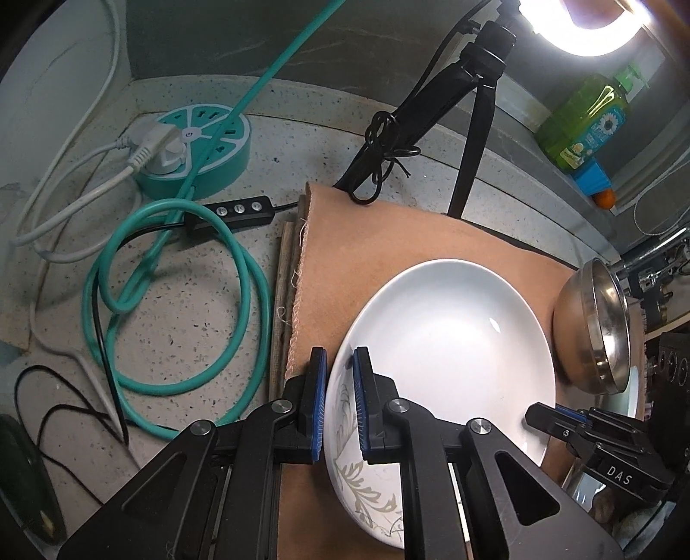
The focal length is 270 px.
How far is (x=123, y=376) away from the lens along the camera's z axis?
120 mm

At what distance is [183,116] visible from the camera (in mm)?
181

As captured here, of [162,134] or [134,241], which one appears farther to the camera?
[134,241]

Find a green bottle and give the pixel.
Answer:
(586, 121)

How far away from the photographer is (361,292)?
0.509 feet

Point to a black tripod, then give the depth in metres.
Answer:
[482, 118], 0.139 metres

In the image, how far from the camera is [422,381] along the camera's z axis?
141 millimetres

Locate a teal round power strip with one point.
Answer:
(202, 147)

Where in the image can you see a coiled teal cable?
(172, 297)

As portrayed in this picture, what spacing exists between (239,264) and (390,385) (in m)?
0.11

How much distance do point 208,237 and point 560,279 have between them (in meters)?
0.38

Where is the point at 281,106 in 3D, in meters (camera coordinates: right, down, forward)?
(-0.064, -0.196, 0.236)

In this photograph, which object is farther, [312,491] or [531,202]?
[531,202]

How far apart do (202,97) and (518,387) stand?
1.322ft

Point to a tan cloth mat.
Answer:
[379,241]

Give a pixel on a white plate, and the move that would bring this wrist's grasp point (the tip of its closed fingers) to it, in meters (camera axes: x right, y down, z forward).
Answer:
(448,345), offset (0.068, 0.003, 0.023)

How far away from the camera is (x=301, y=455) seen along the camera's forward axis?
6.4 cm

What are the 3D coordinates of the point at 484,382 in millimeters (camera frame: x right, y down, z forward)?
(97, 65, 151)

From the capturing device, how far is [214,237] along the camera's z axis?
178 millimetres

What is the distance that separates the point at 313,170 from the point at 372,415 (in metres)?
0.22

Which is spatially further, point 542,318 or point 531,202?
point 531,202

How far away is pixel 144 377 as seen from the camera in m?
0.13

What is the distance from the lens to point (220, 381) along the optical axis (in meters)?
0.14
